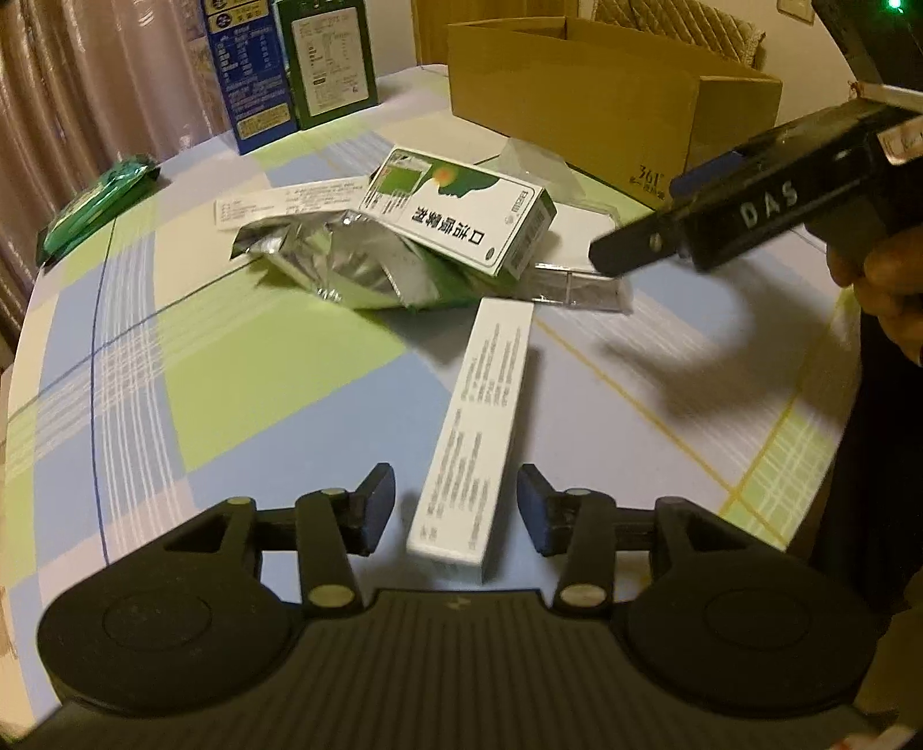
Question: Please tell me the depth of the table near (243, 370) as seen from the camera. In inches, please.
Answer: 9.7 inches

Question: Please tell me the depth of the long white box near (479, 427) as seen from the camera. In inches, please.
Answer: 6.2 inches

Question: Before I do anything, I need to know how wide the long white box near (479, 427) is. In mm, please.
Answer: 26 millimeters

